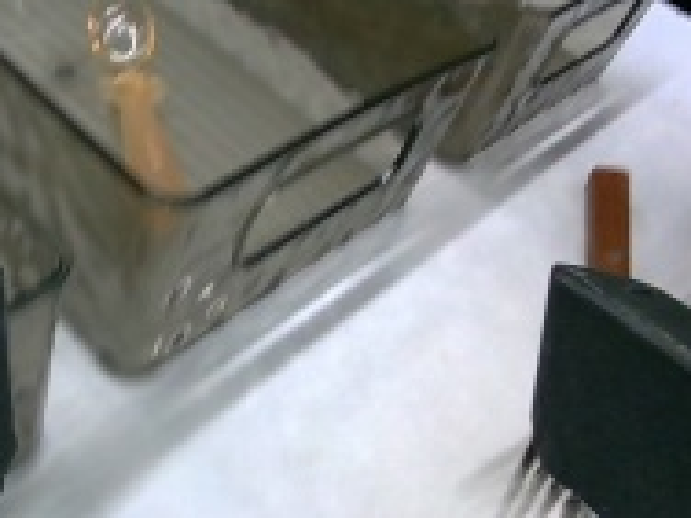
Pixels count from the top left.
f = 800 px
How far does the camera sit from the spot at x=446, y=391? Roughly is fine. Tell me briefly.
Close to 27 centimetres.

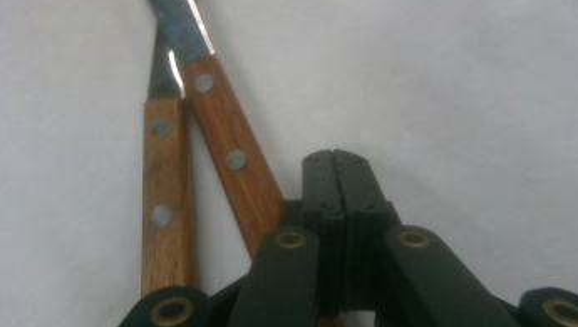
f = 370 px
How far does the camera sit from the spot at x=181, y=91? Roughly is fine. Tell me briefly.
Close to 10 centimetres.

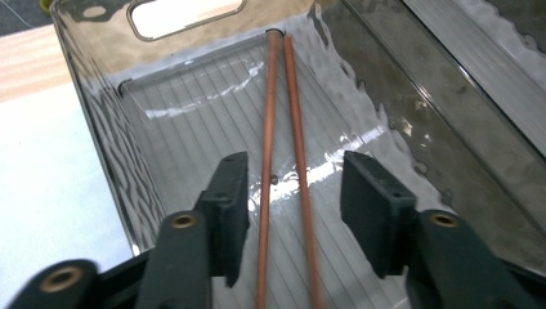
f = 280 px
How far does the camera sit from the spot at x=460, y=14? Roughly is fine. Tell me briefly.
Close to 28 centimetres.

